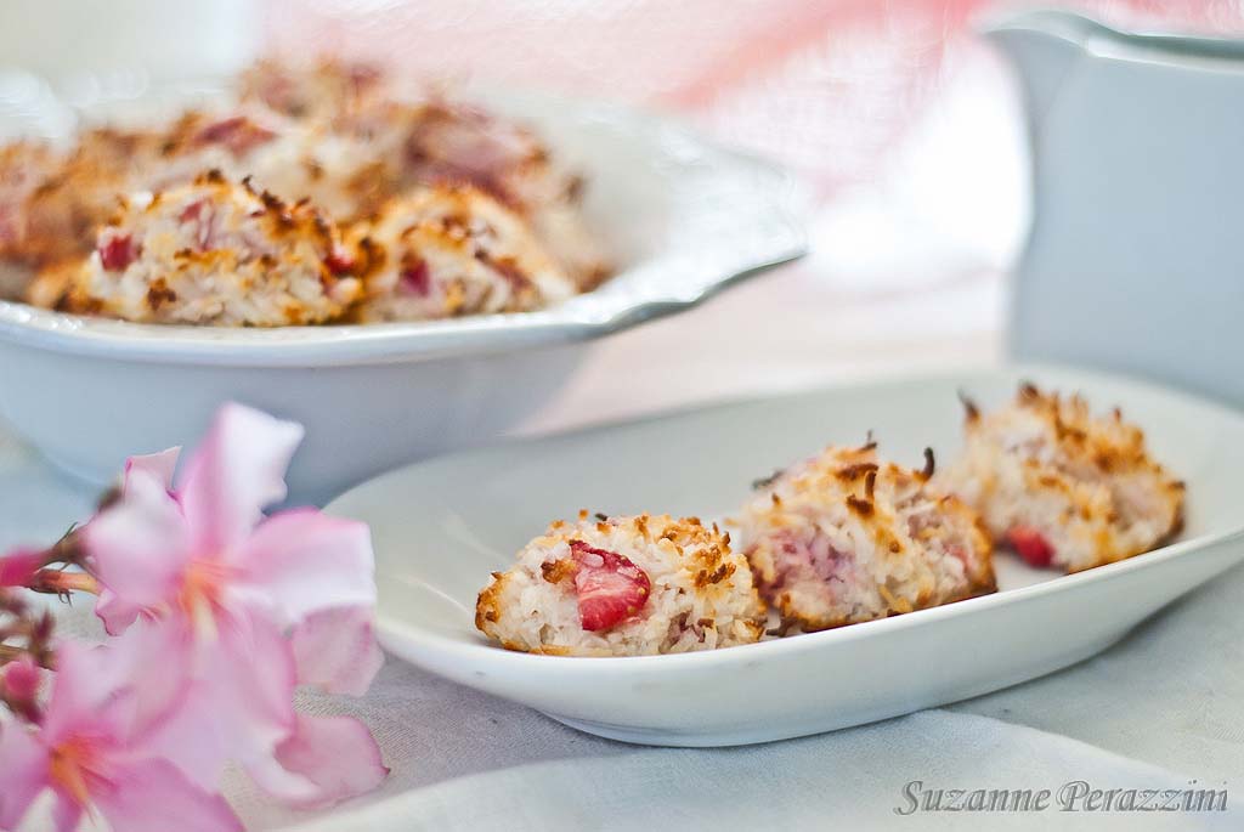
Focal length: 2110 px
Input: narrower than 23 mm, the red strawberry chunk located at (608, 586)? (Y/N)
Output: Y
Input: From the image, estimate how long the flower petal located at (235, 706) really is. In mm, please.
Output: 23 mm
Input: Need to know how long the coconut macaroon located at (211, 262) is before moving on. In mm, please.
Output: 58 mm
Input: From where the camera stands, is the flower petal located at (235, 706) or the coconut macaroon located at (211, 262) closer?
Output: the flower petal
